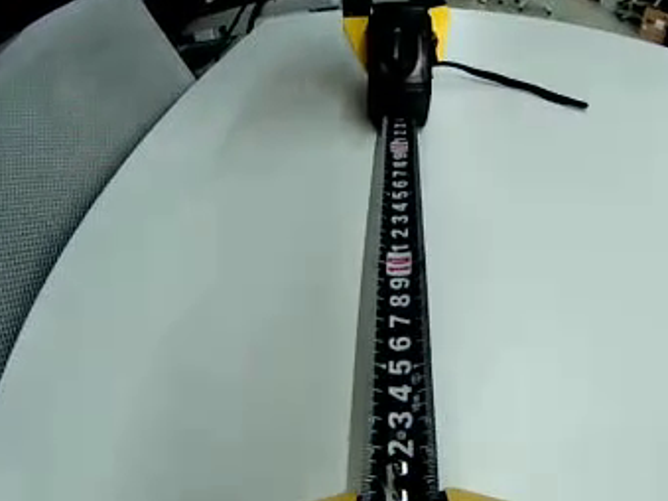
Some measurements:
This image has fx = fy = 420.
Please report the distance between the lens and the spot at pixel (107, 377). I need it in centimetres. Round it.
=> 18 cm
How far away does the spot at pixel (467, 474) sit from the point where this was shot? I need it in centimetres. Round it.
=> 13 cm
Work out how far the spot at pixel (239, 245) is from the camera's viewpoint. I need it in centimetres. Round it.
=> 22 cm
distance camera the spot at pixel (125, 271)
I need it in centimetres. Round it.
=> 22 cm
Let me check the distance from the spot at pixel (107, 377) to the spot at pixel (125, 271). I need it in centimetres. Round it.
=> 7 cm
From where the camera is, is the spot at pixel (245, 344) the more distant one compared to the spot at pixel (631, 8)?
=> no
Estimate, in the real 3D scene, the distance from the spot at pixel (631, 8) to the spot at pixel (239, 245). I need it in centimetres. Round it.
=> 541 cm
